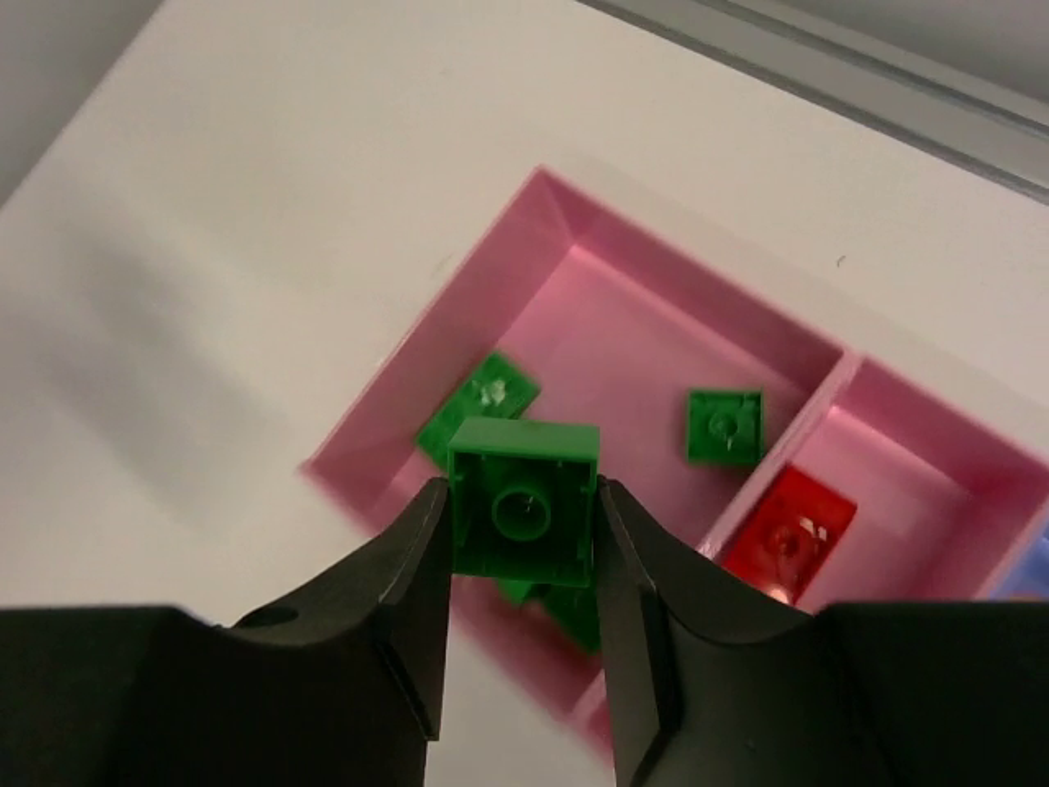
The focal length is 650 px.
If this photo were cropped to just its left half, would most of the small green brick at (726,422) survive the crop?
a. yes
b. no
b.
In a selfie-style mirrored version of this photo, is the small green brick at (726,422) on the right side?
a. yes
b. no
b.
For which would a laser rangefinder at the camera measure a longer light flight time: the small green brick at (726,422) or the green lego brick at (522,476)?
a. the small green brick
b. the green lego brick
a.
